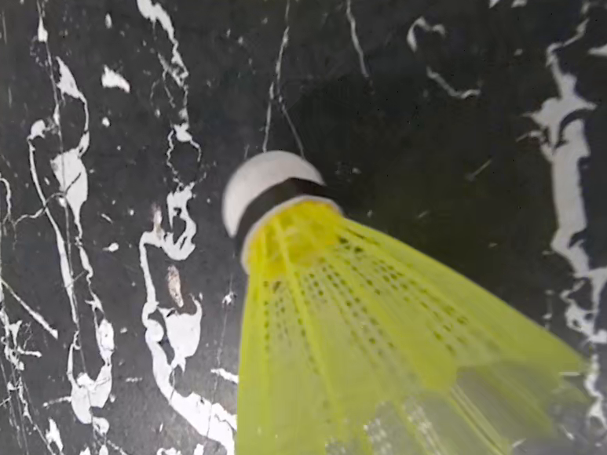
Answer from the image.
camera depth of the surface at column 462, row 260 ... 14.1cm
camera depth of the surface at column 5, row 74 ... 17.3cm
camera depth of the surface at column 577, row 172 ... 13.1cm
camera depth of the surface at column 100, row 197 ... 17.0cm
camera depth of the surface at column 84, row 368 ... 18.4cm
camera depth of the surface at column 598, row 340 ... 13.5cm
